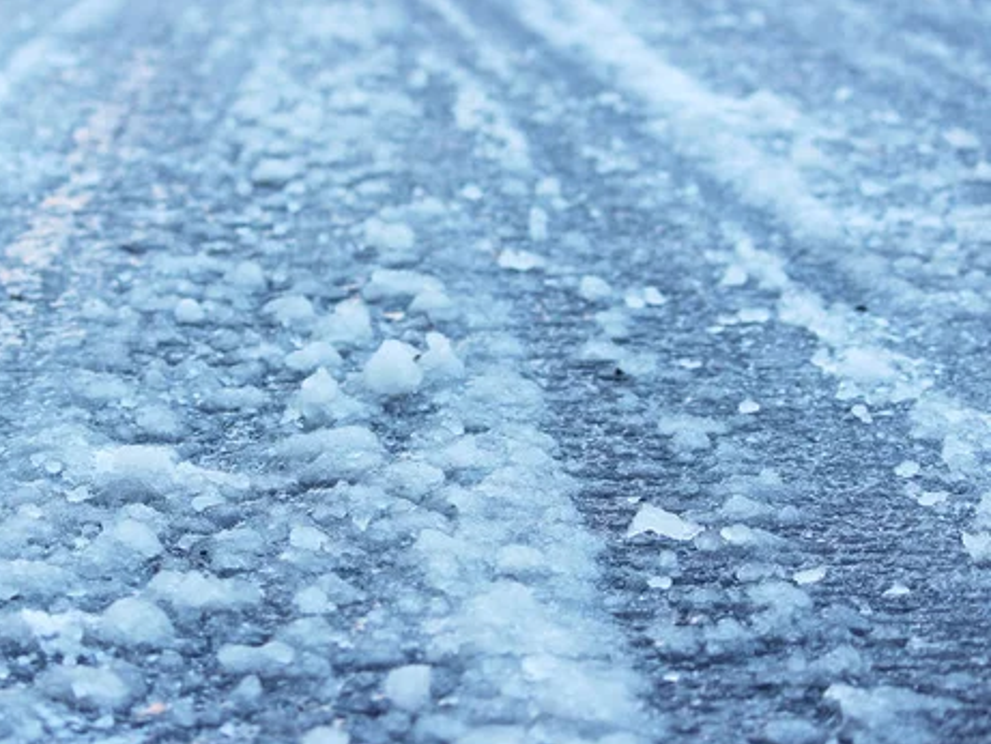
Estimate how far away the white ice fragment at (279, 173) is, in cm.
361.5
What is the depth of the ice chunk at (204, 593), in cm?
292.6
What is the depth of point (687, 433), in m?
3.099
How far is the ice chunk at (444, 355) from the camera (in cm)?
318.8
